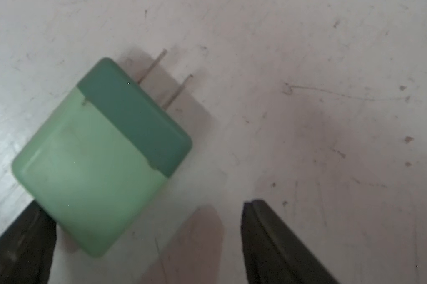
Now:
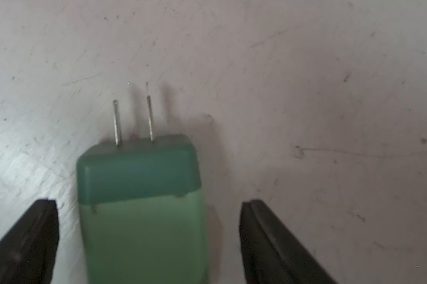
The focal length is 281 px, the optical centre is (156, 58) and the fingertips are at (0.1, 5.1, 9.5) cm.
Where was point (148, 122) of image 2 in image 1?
[147, 58]
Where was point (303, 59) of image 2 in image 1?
[298, 3]
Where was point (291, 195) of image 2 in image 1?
[278, 128]
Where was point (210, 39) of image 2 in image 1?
out of view
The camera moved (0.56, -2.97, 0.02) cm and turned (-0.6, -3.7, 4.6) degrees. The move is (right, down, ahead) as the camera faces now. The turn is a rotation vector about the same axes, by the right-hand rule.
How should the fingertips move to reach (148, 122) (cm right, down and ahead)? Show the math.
In image 1: (147, 58)
Lens distortion: small
With the camera's turn undone = (147, 58) rotated by (0.6, 3.7, -4.6) degrees = (165, 55)
Shift in y = 55 − 122 = -67 px
Pixels from centre = 55 − 58 = -3 px
Depth = (focal length × move down − pixels from centre × move ahead) ÷ shift = (281 × (-2.97) − (-3) × 0.02) ÷ (-67) = (-834.57 − (-0.06)) ÷ (-67) = -834.51 ÷ (-67) = 12.5 cm
Right of the camera ≈ -0.3 cm
Down from the camera ≈ 2.7 cm
From the fingertips = (right, down, depth) − fingertips = (-0.3, 2.7, 12.5) − (0.1, 5.1, 9.5) = (-0.4, -2.4, 3.0) cm
Between the fingers? no
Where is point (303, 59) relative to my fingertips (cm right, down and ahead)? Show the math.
In image 1: (298, 3)
Lens distortion: small
With the camera's turn undone = (298, 3) rotated by (0.6, 3.7, -4.6) degrees = (317, -14)
Shift in y = -14 − 59 = -73 px
Pixels from centre = -14 − 58 = -72 px
Depth = (focal length × move down − pixels from centre × move ahead) ÷ shift = (281 × (-2.97) − (-72) × 0.02) ÷ (-73) = (-834.57 − (-1.44)) ÷ (-73) = -833.13 ÷ (-73) = 11.4 cm
Right of the camera = (x − centre x) × depth ÷ focal length = (303 − 156) × 11.4 ÷ 281 = 6.0 cm
Down from the camera = (y − centre y) × depth ÷ focal length = (59 − 58) × 11.4 ÷ 281 = 0.0 cm
From the fingertips = (right, down, depth) − fingertips = (6.0, 0.0, 11.4) − (0.1, 5.1, 9.5) = (5.9, -5.1, 1.9) cm
Between the fingers? no
